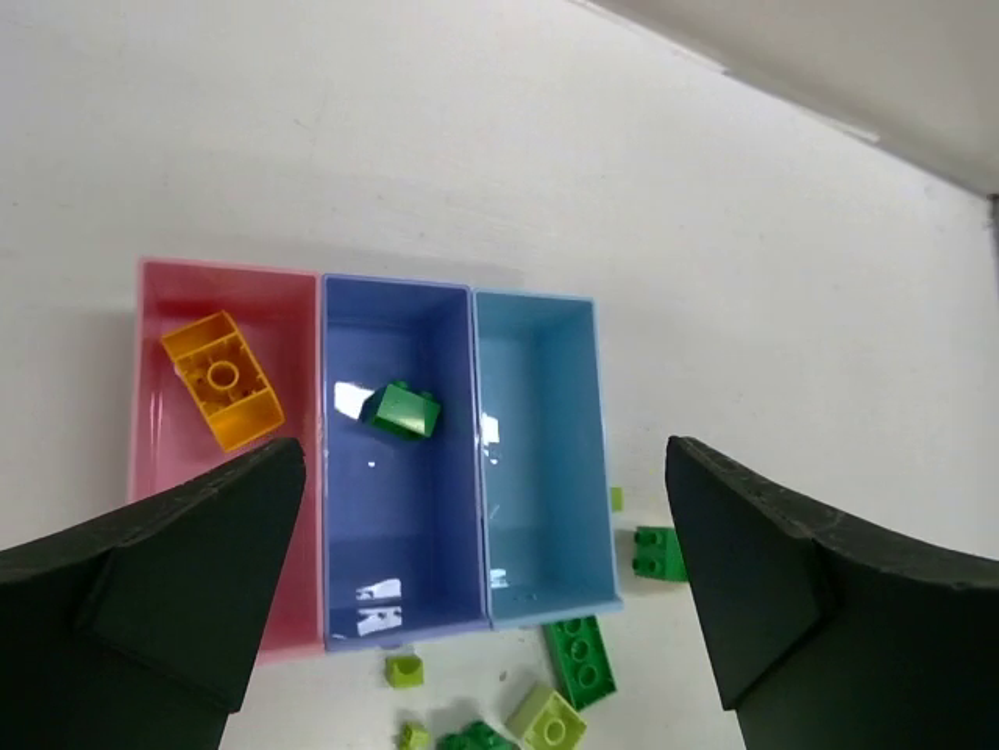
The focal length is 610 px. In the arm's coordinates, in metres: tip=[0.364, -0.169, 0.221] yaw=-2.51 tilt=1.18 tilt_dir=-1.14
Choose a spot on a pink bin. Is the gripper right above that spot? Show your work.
Pink bin: pixel (272, 305)
Where the gripper would land: (335, 498)
Error right in the picture: about -0.043 m
Error up in the picture: about 0.094 m
Picture right, in the arm's axes = (cos(yaw), sin(yaw)) = (cos(-2.51), sin(-2.51)) = (-0.807, -0.590)
Picture up, in the arm's axes = (-sin(yaw), cos(yaw)) = (0.590, -0.807)
Move = error right * picture right + error up * picture up = -0.043 * (-0.807, -0.590) + 0.094 * (0.590, -0.807) = (0.090, -0.050) m
Target = tip + move = (0.364, -0.169) + (0.090, -0.050) = (0.454, -0.219) m
Length of the move = sqrt(0.090^2 + (-0.050)^2) = 0.103 m
Lined up (within 0.02 m)? 0.103 >= 0.02, so no
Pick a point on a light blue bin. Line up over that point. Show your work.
Light blue bin: pixel (550, 538)
Where the gripper would land: (335, 498)
Error right in the picture: about 0.129 m
Error up in the picture: about -0.023 m
Picture right, in the arm's axes = (cos(yaw), sin(yaw)) = (cos(-2.51), sin(-2.51)) = (-0.807, -0.590)
Picture up, in the arm's axes = (-sin(yaw), cos(yaw)) = (0.590, -0.807)
Move = error right * picture right + error up * picture up = 0.129 * (-0.807, -0.590) + (-0.023) * (0.590, -0.807) = (-0.118, -0.058) m
Target = tip + move = (0.364, -0.169) + (-0.118, -0.058) = (0.246, -0.227) m
Length of the move = sqrt((-0.118)^2 + (-0.058)^2) = 0.131 m
Already lined up (within 0.02 m)? 0.131 >= 0.02, so no
